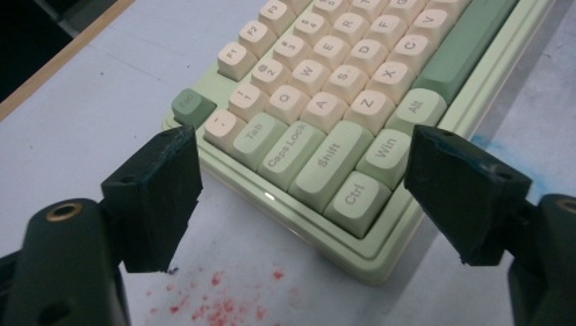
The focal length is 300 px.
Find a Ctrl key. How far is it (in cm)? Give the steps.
Pixel: (360, 198)
Endpoints: (341, 228), (374, 179)
Apparent span = √((374 − 341)² + (228 − 179)²) = 59 px
Actual span ≈ 2.2 cm
Depth = focal length × actual span / apparent span = 300 × 2.2 / 59 = 11.2 cm
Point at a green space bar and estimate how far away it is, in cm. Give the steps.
Pixel: (450, 64)
Endpoints: (450, 34), (481, 55)
Apparent span = √((481 − 450)² + (55 − 34)²) = 37 px
Actual span ≈ 1.7 cm
Depth = focal length × actual span / apparent span = 300 × 1.7 / 37 = 13.8 cm
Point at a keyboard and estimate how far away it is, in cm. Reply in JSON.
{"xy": [338, 71], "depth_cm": 14.5}
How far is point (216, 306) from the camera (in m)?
0.137
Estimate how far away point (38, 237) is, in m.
0.062
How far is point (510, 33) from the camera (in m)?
0.136
